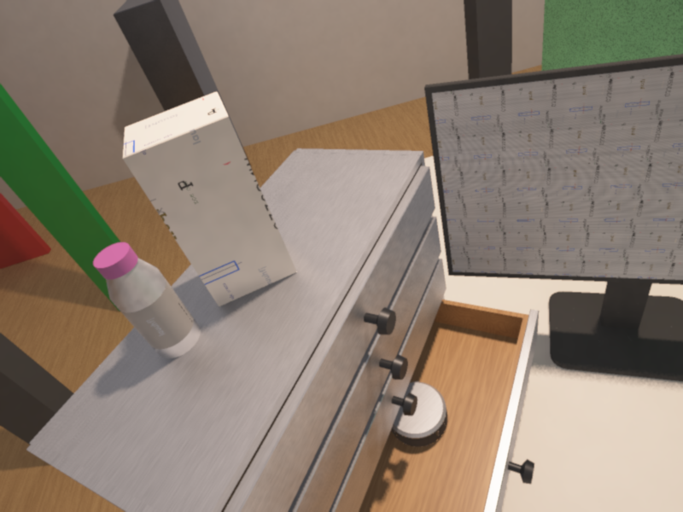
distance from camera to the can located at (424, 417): 61 centimetres
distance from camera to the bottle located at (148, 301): 37 centimetres
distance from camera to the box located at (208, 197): 38 centimetres
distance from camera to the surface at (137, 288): 36 centimetres
